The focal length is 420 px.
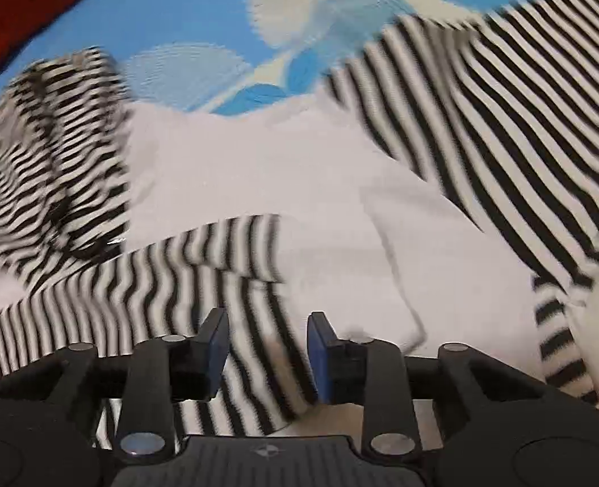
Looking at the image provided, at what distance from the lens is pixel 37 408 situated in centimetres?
5.9

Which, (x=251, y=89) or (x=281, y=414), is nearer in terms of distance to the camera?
(x=281, y=414)

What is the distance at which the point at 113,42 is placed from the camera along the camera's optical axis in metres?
0.442

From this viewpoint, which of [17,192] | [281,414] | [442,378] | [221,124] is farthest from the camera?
[17,192]

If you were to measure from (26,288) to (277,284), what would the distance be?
239mm

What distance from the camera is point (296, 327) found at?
9.06 inches

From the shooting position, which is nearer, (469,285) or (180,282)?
(469,285)

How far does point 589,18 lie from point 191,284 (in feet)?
1.148

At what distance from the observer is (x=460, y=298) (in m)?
0.211

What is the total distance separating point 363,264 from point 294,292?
4.2 cm

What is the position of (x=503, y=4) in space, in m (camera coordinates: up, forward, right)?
(0.185, 0.269, 0.166)

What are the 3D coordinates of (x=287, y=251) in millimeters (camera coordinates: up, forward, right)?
(-4, 248, -7)

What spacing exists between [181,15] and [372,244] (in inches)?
13.62

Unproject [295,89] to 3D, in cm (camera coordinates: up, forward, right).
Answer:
(11.5, 30.6, -0.2)

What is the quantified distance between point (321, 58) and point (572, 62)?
19.2 centimetres

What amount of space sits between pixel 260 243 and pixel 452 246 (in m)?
0.112

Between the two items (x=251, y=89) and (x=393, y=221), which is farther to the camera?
(x=251, y=89)

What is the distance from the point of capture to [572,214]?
0.202 m

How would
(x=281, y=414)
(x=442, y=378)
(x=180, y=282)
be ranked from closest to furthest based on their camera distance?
(x=442, y=378) < (x=281, y=414) < (x=180, y=282)

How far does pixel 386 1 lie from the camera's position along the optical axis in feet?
1.011

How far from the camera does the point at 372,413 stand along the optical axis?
69 millimetres

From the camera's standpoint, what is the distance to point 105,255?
29.9 cm

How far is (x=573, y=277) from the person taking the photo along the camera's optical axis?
19.1 centimetres
